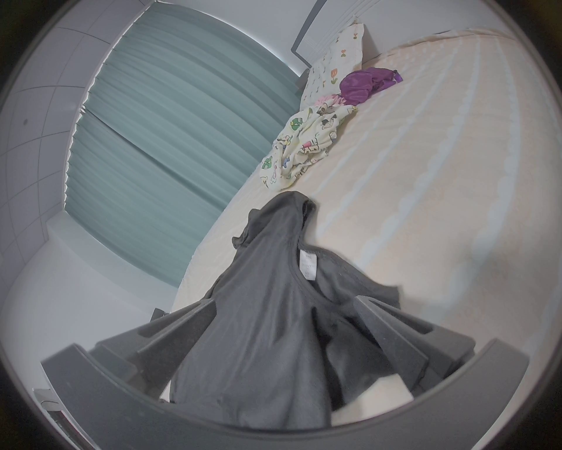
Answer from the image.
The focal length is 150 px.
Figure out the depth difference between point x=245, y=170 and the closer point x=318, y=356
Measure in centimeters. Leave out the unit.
140.9
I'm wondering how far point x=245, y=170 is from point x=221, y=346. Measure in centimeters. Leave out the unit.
153.9
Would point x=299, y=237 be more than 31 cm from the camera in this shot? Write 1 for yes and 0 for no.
0
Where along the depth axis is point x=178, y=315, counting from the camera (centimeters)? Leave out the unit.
6.1
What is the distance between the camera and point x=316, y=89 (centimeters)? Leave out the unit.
68.9
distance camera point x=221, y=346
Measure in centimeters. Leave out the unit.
20.9
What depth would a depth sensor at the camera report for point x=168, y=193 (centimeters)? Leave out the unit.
144.5
